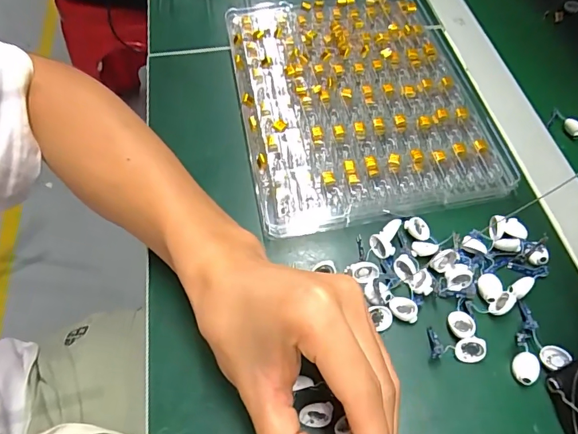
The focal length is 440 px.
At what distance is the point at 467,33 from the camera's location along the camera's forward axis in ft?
1.553

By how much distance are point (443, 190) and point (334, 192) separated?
83 millimetres

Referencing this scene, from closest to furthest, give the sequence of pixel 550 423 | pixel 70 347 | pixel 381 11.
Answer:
1. pixel 550 423
2. pixel 381 11
3. pixel 70 347

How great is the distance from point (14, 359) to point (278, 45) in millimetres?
408

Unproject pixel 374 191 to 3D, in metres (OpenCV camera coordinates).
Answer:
(0.064, -0.019, 0.324)

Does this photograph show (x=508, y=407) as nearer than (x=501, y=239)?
Yes

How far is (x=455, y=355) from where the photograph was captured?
0.870 ft

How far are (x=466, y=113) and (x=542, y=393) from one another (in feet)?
0.733

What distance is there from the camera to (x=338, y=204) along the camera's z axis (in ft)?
1.056

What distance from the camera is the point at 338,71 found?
0.395 m

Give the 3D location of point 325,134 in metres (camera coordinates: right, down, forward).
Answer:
(0.031, -0.066, 0.356)

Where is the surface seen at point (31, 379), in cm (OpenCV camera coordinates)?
(-25.1, 16.0, 45.7)

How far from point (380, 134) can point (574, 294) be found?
18.4 cm

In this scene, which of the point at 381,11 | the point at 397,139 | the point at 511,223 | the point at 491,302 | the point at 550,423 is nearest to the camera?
the point at 550,423

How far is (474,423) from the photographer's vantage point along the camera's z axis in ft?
0.804

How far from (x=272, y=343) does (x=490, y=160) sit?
0.238 metres

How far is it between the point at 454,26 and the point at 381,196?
26.7 centimetres

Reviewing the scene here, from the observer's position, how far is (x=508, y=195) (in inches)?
12.85

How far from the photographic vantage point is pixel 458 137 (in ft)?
1.146

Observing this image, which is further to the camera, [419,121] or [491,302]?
[419,121]

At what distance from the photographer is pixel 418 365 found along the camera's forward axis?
26.6cm

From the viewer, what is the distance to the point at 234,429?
0.251 meters

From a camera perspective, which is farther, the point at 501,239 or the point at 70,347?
the point at 70,347
